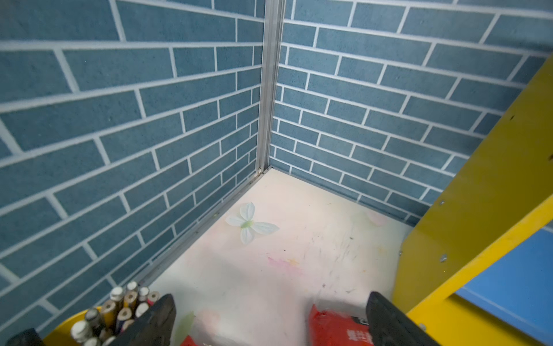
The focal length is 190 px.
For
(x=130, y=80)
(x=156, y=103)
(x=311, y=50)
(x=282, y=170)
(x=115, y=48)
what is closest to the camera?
(x=115, y=48)

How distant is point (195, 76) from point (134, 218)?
0.823 ft

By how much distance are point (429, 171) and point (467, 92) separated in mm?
151

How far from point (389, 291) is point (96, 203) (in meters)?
0.49

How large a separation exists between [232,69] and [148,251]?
0.38m

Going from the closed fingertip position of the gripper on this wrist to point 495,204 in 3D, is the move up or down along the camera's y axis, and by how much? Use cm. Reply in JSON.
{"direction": "up", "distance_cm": 3.7}

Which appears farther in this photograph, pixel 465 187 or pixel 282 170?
pixel 282 170

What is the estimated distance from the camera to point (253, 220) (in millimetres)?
441

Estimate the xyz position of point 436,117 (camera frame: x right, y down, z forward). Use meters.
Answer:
(0.328, -0.129, 0.379)

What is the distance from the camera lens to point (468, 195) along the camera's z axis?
0.823ft

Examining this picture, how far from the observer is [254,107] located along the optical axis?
0.52 metres

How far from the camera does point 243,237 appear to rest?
15.88 inches

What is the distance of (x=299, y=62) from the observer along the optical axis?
18.01 inches

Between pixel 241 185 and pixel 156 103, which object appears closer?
pixel 156 103

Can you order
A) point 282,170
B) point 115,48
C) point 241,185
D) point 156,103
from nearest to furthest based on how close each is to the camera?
point 115,48
point 156,103
point 241,185
point 282,170

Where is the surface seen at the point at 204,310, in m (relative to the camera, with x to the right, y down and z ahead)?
(-0.097, 0.174, 0.295)

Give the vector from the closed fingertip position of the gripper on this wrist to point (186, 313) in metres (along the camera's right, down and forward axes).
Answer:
(-0.123, 0.123, 0.195)

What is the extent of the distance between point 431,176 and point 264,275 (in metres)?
0.42

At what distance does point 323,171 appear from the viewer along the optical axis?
0.57m

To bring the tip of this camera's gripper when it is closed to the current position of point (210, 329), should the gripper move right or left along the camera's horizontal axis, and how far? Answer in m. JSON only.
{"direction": "left", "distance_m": 0.083}

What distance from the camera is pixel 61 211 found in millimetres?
237

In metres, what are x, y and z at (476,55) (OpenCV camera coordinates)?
(0.339, -0.203, 0.318)

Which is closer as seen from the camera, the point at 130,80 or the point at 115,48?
the point at 115,48

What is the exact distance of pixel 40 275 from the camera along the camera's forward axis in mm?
242

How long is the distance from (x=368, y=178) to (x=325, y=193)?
116 mm

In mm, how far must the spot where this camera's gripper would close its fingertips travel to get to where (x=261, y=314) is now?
243

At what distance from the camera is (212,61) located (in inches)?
13.94
